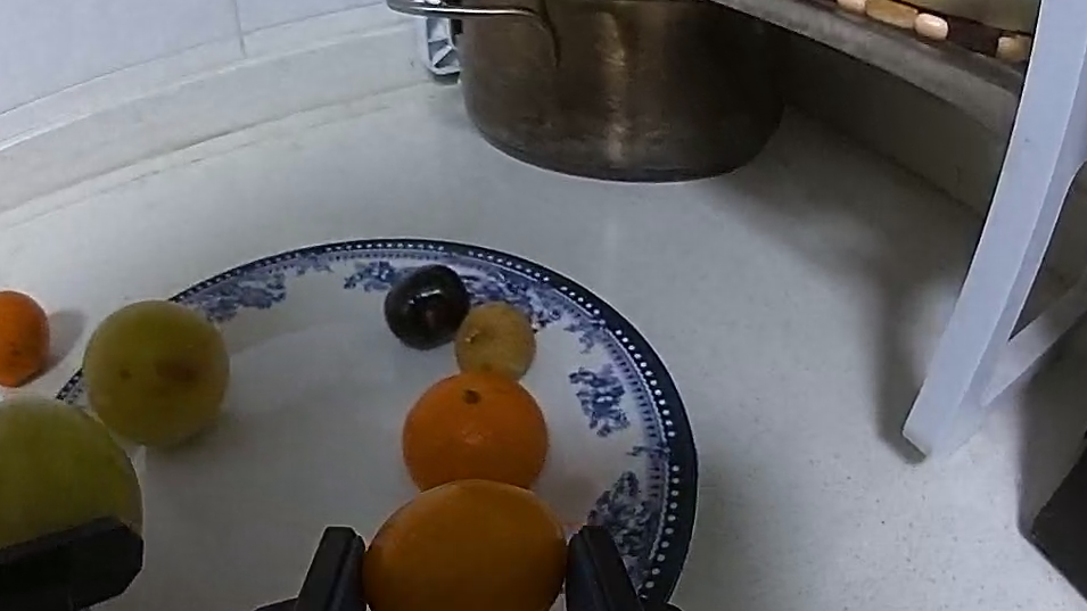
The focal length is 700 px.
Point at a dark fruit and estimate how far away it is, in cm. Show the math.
Position in the image: (427, 306)
Endpoints: (390, 328), (464, 288)
Span in pixels = √((464 - 390)² + (328 - 288)²) = 84 px
Physical span ≈ 2.9 cm
Distance = focal length · physical span / span in pixels = 700 · 2.9 / 84 = 24.2 cm
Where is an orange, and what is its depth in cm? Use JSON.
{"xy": [464, 568], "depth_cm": 10.7}
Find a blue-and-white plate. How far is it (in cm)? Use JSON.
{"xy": [299, 455], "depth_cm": 21.5}
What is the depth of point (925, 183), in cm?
33.6
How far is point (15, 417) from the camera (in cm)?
13.1
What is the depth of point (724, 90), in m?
0.312
